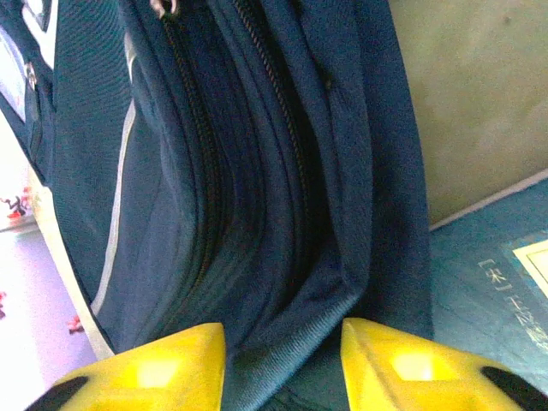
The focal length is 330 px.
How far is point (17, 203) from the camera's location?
63.3 cm

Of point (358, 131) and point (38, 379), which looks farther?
point (38, 379)

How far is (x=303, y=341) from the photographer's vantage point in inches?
4.23

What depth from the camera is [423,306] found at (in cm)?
11.2

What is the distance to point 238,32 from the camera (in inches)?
4.07

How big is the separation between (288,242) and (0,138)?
1.826ft

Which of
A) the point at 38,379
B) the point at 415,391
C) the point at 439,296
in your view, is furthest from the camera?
the point at 38,379

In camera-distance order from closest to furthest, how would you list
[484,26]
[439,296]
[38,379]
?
[484,26]
[439,296]
[38,379]

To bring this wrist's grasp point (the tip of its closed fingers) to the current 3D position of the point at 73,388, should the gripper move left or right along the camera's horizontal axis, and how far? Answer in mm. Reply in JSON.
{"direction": "left", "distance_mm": 39}

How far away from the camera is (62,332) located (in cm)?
64.7

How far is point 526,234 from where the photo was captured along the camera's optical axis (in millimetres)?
99

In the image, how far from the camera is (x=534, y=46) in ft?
0.290

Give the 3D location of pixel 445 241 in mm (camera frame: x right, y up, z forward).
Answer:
(59, -12, 116)

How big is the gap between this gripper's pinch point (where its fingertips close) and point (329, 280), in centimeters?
2.8

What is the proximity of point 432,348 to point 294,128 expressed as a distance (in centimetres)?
7.4

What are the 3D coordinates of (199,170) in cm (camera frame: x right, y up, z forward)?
(-2.6, 1.2, 11.2)

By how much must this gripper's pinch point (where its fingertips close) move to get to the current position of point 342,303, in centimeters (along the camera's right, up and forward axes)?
(1.9, 0.6, 1.2)

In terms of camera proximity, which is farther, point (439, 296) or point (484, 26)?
point (439, 296)

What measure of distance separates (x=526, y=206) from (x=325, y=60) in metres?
0.074

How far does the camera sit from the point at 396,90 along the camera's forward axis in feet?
0.351

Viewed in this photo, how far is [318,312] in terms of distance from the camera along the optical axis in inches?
4.29

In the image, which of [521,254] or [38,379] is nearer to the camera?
[521,254]

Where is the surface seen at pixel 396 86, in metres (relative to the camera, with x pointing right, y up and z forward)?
(0.039, 0.038, 0.107)

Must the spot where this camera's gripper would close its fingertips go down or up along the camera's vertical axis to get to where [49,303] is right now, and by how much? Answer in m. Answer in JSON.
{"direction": "down", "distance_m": 0.158}

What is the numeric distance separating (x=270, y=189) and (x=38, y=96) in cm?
22.4

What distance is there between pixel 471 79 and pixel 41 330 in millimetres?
787

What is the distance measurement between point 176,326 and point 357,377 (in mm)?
89
